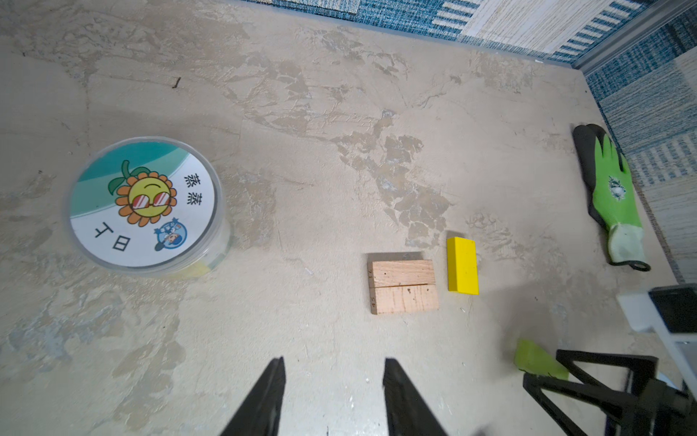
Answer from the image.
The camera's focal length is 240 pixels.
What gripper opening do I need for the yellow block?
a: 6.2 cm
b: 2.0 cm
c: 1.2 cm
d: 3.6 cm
d
